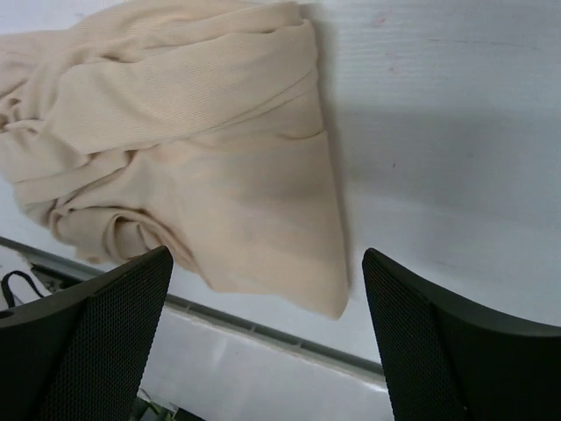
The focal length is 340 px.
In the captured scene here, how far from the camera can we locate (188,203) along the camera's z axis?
25.4 centimetres

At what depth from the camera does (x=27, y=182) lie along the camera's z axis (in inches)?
12.38

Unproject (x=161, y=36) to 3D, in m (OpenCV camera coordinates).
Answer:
(-0.068, -0.102, 0.194)

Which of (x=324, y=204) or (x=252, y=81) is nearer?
(x=252, y=81)

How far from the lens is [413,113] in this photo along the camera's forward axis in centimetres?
16.7

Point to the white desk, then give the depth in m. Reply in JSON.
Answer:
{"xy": [438, 132], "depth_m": 0.168}

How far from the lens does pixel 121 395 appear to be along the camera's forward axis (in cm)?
10.3

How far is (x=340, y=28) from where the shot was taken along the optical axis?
156mm

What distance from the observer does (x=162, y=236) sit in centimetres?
30.4

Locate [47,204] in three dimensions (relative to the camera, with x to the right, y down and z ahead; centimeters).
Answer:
(-23.2, -1.1, 33.8)

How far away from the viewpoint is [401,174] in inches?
7.54

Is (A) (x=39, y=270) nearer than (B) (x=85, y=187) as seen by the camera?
No

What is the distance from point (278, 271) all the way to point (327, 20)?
0.17m

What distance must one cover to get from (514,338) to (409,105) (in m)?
0.14

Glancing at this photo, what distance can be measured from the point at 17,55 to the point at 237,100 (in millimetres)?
187

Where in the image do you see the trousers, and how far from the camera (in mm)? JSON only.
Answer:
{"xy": [193, 149], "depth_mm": 227}

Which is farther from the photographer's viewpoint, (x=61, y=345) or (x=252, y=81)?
(x=252, y=81)

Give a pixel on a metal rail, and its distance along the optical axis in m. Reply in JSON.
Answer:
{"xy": [263, 333], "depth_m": 0.398}

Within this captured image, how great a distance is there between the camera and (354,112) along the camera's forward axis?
17.9cm

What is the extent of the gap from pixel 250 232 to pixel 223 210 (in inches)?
0.98
